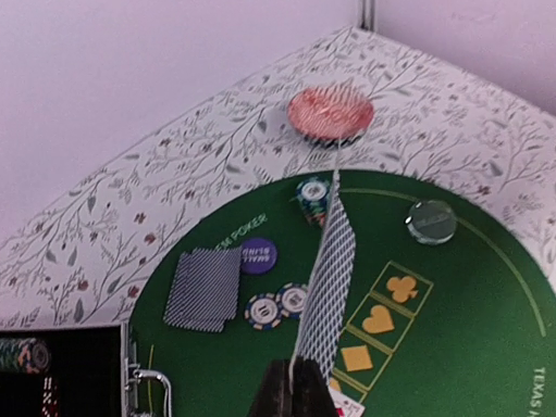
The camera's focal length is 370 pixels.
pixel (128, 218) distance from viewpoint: 471 millimeters
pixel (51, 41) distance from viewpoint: 379 millimeters
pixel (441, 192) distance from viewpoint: 441 millimeters
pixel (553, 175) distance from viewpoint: 438 millimeters
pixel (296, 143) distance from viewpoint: 525 millimeters
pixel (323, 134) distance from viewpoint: 520 millimeters
